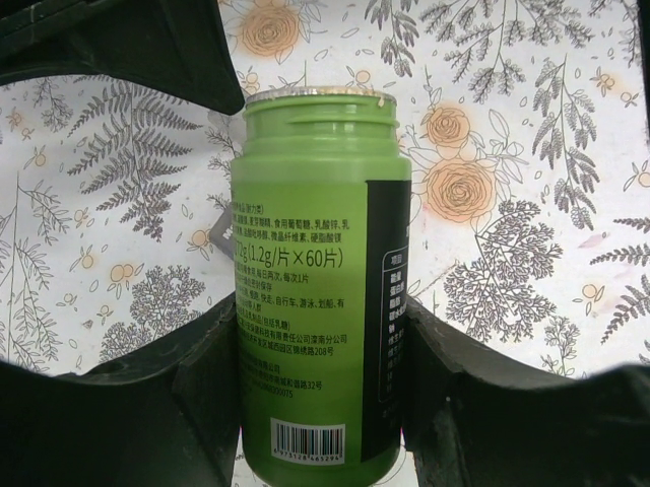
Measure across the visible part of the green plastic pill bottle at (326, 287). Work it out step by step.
Physical span ≈ 4.5 cm
Edges: (236, 287), (405, 287)
Span in pixels = 405 − 236 = 169 px
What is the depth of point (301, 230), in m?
0.090
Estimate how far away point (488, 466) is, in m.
0.065
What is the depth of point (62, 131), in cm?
28.5
